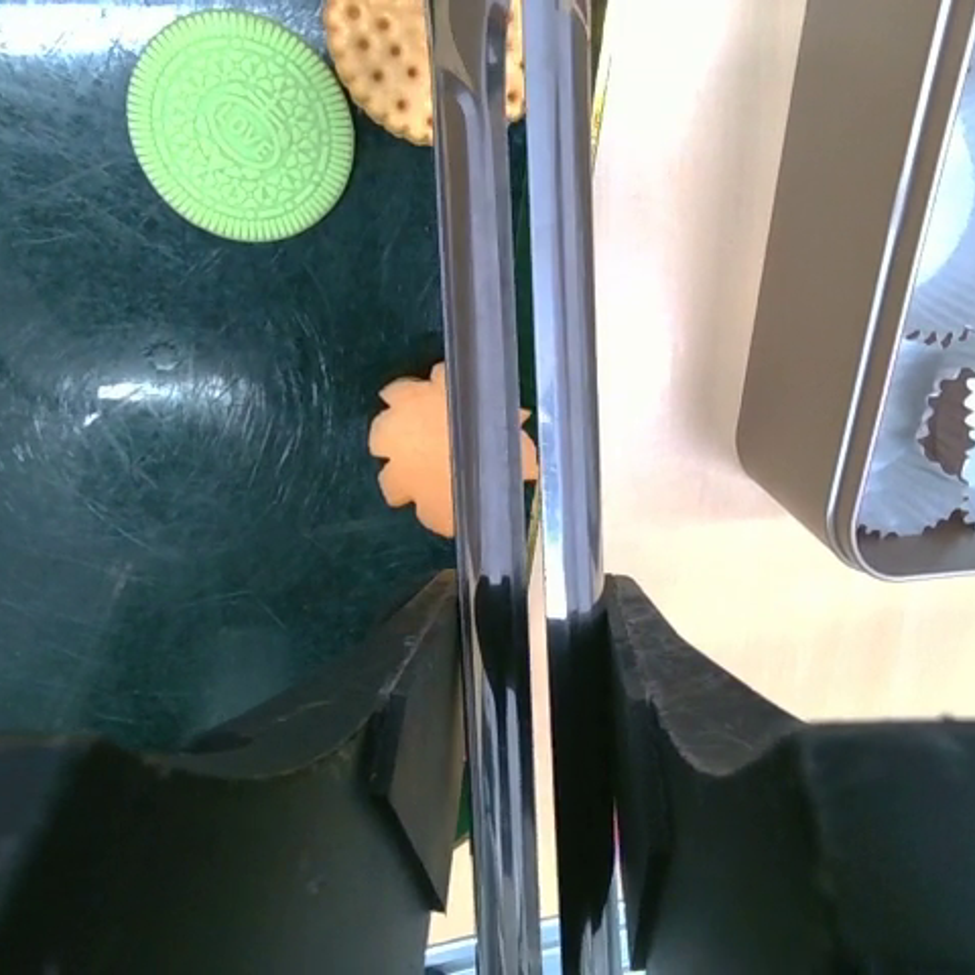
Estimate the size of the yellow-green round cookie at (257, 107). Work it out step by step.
Physical size ≈ 4.4 cm
Endpoints: (164, 201), (313, 51)
Size in the image = √((313 − 164)² + (201 − 51)²) = 211 px
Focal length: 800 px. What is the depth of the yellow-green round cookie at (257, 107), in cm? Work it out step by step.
Depth = focal length × physical size / size in the image = 800 × 4.4 / 211 = 16.7 cm
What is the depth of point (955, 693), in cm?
31.9
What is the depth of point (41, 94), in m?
0.159
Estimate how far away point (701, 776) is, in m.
0.051
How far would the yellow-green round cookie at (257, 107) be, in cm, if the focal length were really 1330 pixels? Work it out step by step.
Depth = focal length × physical size / size in the image = 1330 × 4.4 / 211 = 27.7 cm
